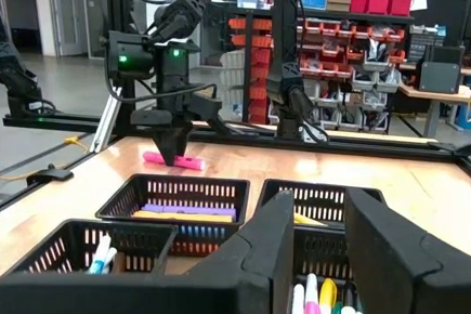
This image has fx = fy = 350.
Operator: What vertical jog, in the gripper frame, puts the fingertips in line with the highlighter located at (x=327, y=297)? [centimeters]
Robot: down 19.3 centimeters
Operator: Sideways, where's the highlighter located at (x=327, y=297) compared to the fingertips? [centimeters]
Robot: right 3.1 centimeters
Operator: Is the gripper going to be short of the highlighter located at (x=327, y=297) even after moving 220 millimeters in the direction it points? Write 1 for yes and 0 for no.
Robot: 0
